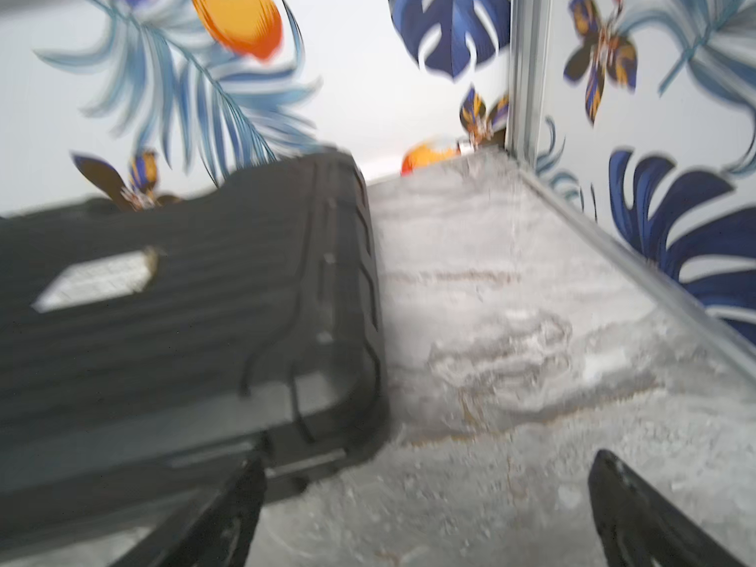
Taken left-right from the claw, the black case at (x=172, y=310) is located 146 mm left.
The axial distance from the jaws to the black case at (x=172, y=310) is 99 mm.
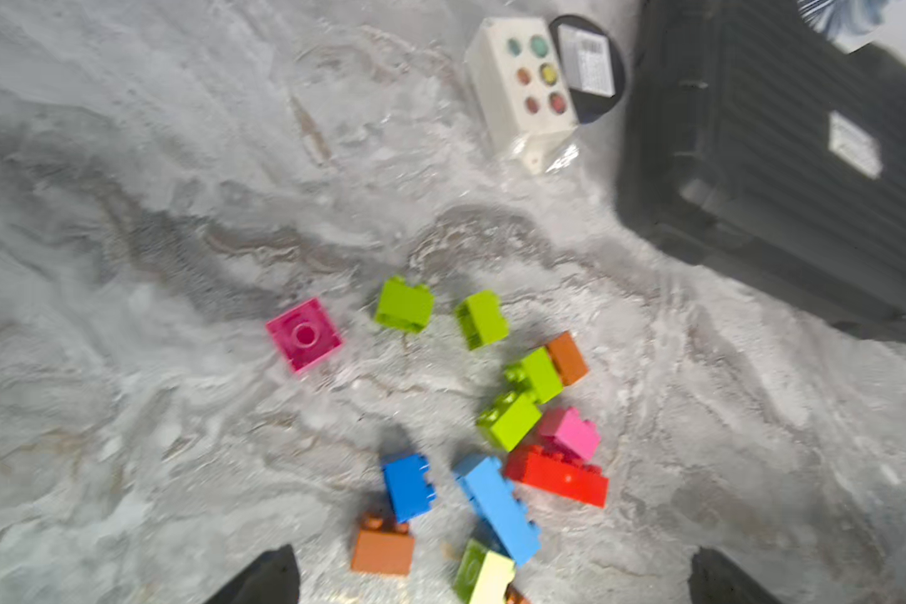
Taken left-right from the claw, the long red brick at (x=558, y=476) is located 43 mm right.
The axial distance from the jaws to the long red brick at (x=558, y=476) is 147 mm.
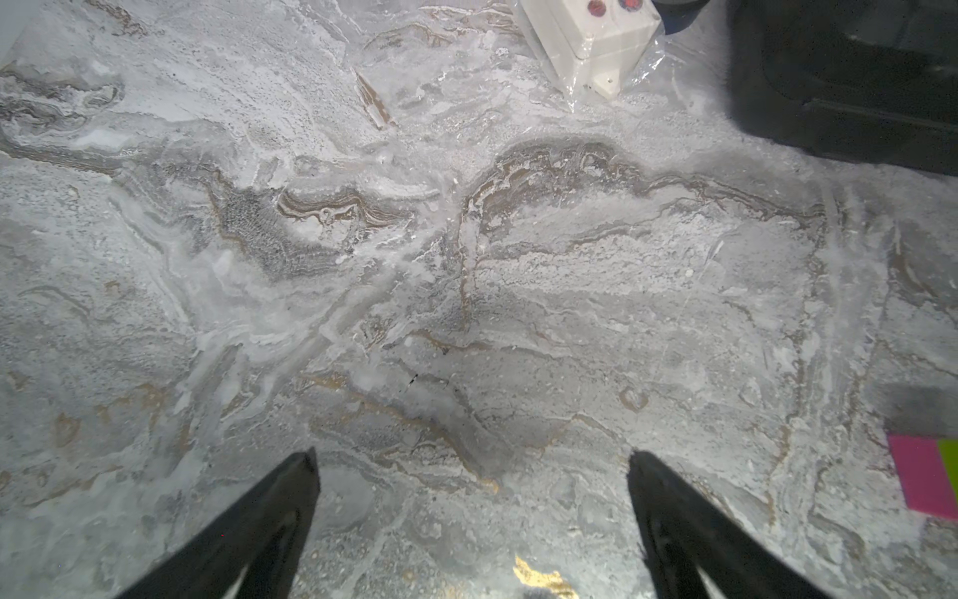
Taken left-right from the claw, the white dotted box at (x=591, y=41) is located 71 mm right.
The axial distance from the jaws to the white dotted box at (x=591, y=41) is 177 mm.
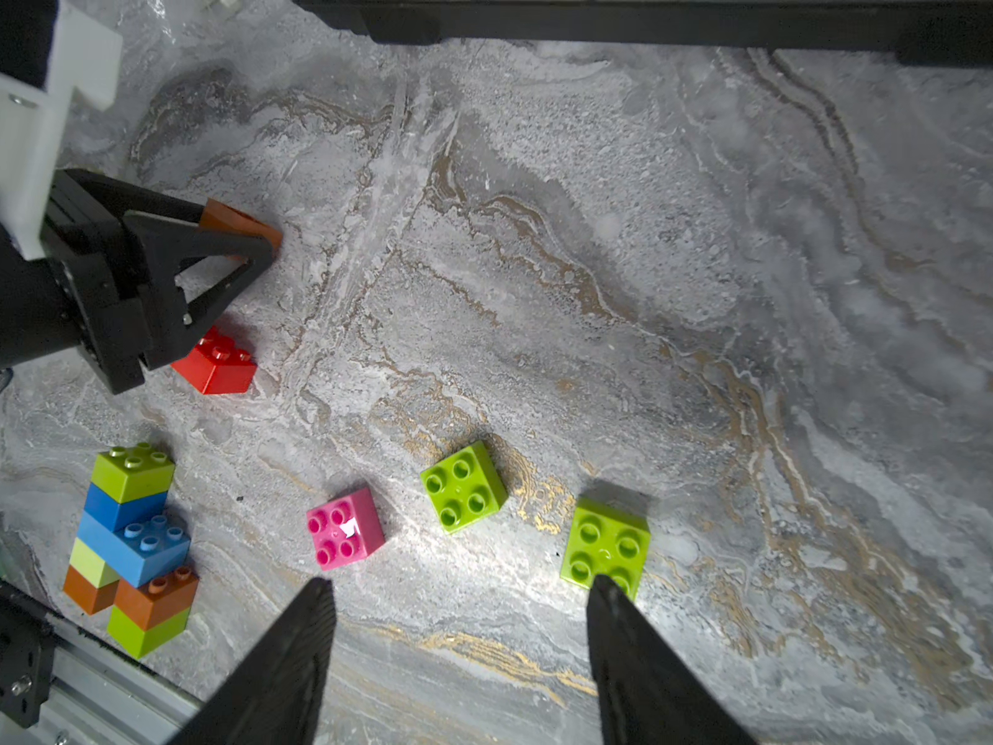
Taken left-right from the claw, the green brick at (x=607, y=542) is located 62 mm right.
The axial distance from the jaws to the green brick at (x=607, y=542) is 67 mm.
